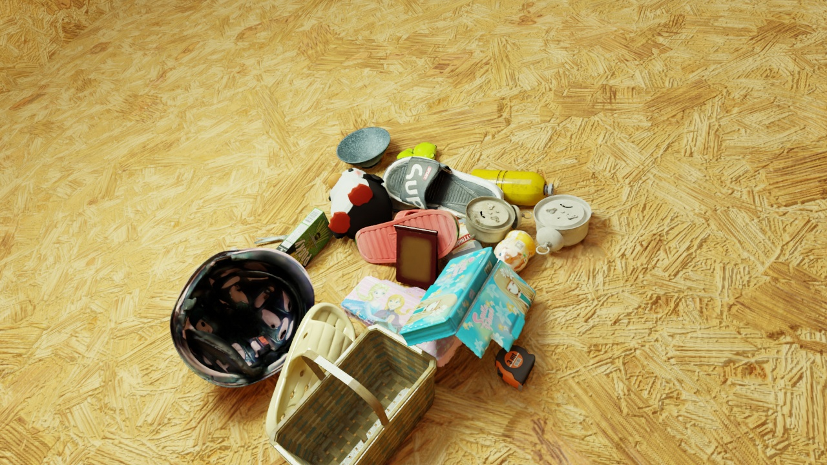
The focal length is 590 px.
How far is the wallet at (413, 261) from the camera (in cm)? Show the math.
Edge pixels: (416, 227), (416, 287)
Physical span: about 11.2 cm
Apparent span = 287 - 227 = 60 px
Distance from the camera = focal length * physical span / apparent span = 590 * 11.2 / 60 = 110.1 cm
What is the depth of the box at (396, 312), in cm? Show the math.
Edge pixels: (356, 284), (461, 344)
Physical span: about 21.0 cm
Apparent span = sqrt((461 - 356)^2 + (344 - 284)^2) = 121 px
Distance from the camera = focal length * physical span / apparent span = 590 * 21.0 / 121 = 102.4 cm
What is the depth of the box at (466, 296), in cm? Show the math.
Edge pixels: (484, 248), (418, 344)
Physical span: about 18.6 cm
Apparent span = sqrt((484 - 418)^2 + (344 - 248)^2) = 116 px
Distance from the camera = focal length * physical span / apparent span = 590 * 18.6 / 116 = 94.6 cm
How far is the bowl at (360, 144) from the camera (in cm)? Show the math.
Edge pixels: (337, 147), (388, 146)
Physical span: about 12.3 cm
Apparent span = sqrt((388 - 337)^2 + (147 - 146)^2) = 51 px
Distance from the camera = focal length * physical span / apparent span = 590 * 12.3 / 51 = 142.3 cm
